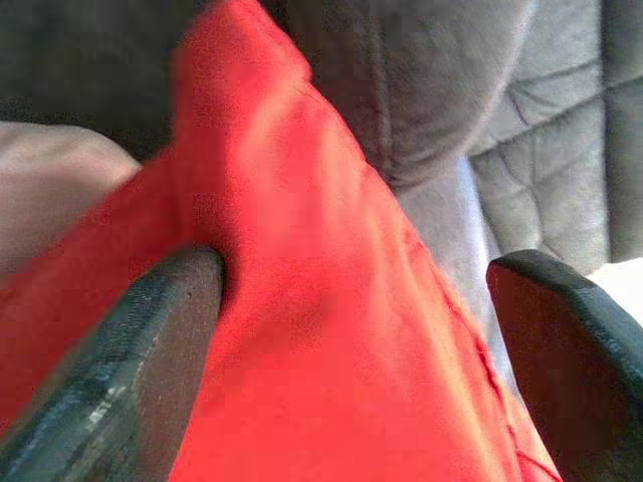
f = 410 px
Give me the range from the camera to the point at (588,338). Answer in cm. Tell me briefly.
In this image, the depth of the point at (588,338) is roughly 6.6 cm.
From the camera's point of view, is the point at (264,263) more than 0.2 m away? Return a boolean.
false
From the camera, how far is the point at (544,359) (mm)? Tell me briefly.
In camera coordinates, the point at (544,359) has a depth of 79 mm.
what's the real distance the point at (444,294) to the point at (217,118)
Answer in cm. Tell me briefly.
Taking depth into account, the point at (444,294) and the point at (217,118) are 14.2 cm apart.
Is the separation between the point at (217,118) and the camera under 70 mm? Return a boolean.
false
